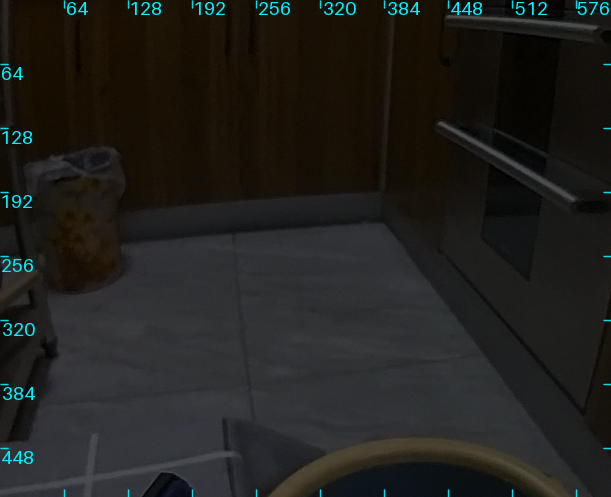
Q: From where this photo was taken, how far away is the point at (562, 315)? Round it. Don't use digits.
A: Seventy-seven centimetres.
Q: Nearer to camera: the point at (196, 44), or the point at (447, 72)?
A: The point at (447, 72).
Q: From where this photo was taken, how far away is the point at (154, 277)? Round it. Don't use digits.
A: One hundred forty-five centimetres.
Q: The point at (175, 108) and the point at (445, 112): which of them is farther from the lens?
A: The point at (175, 108).
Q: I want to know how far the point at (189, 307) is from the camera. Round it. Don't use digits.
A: One hundred thirty centimetres.
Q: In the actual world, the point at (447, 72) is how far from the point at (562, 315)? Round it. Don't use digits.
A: Sixty centimetres.
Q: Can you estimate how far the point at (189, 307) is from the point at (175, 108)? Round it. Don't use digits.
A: Fifty-six centimetres.
